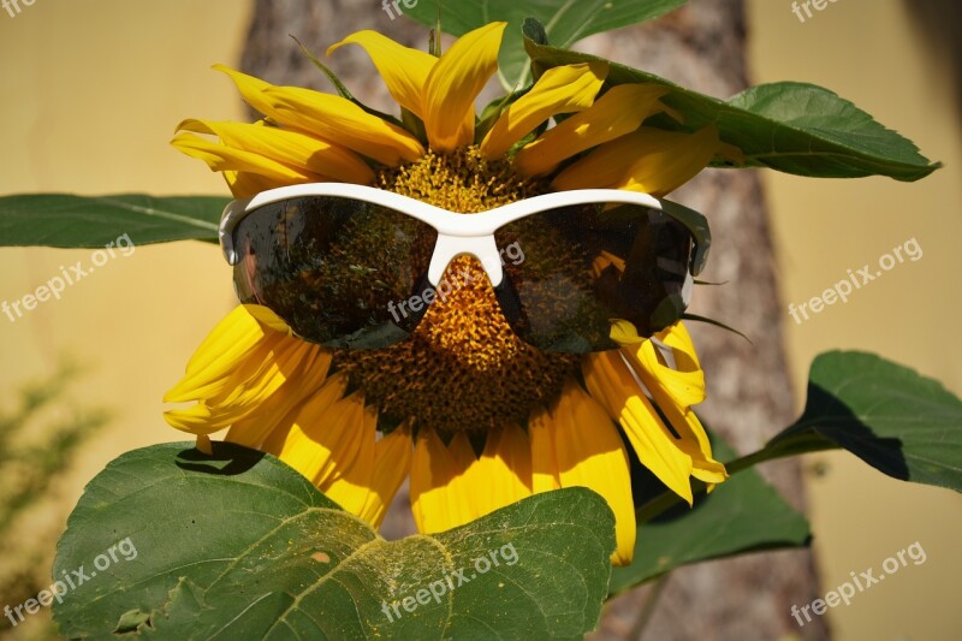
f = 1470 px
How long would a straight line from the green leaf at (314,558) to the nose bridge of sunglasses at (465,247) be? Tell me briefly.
Straight line: 10.1 centimeters.
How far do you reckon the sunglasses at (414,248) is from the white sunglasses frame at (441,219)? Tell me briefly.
About 1.3 centimeters apart.
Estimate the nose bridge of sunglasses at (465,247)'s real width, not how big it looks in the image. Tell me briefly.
2.0 centimeters
